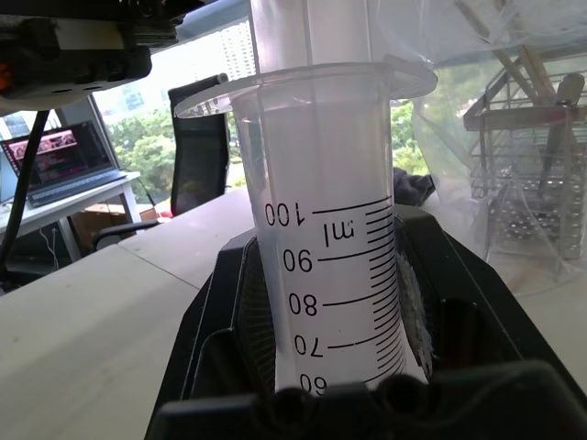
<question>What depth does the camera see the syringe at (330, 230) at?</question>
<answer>7.7 centimeters.</answer>
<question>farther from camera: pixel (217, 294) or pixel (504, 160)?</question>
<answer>Pixel (504, 160).</answer>
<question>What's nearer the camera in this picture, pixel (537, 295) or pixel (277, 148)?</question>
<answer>Pixel (277, 148).</answer>
